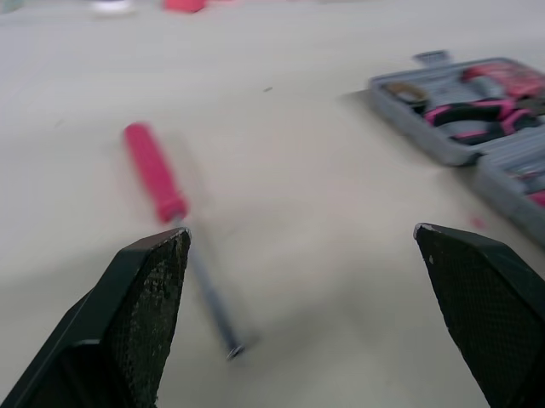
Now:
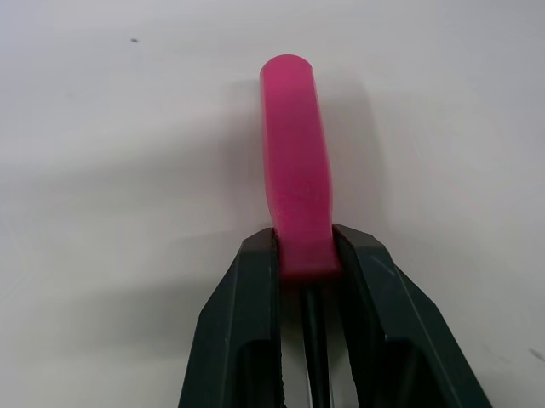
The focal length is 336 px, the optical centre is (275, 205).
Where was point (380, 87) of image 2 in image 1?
[205, 125]
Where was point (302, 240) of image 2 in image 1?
[165, 181]
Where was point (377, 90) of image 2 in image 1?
[204, 127]
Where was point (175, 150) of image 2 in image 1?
[94, 162]
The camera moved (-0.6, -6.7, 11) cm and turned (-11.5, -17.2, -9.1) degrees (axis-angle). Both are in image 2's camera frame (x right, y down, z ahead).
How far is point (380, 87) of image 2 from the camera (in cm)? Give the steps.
In image 1: (205, 125)
Lens distortion: small
Without the rotation = (205, 125) rotated by (11.5, 17.2, 9.1) degrees = (326, 48)
Shift in x = 326 - 380 = -54 px
Pixels from centre = 326 - 275 = 51 px
Depth = (focal length * move right - pixels from centre * move ahead) / shift = (336 * (-0.6) - 51 * 11) / (-54) = (-201.6 - 561) / (-54) = -762.6 / (-54) = 14.1 cm
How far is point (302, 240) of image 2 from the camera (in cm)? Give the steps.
In image 1: (165, 181)
Lens distortion: small
Without the rotation = (165, 181) rotated by (11.5, 17.2, 9.1) degrees = (278, 105)
Shift in y = 105 - 240 = -135 px
Pixels from centre = 105 - 205 = -100 px
Depth = (focal length * move down - pixels from centre * move ahead) / shift = (336 * (-6.7) - (-100) * 11) / (-135) = (-2251.2 - (-1100)) / (-135) = -1151.2 / (-135) = 8.5 cm
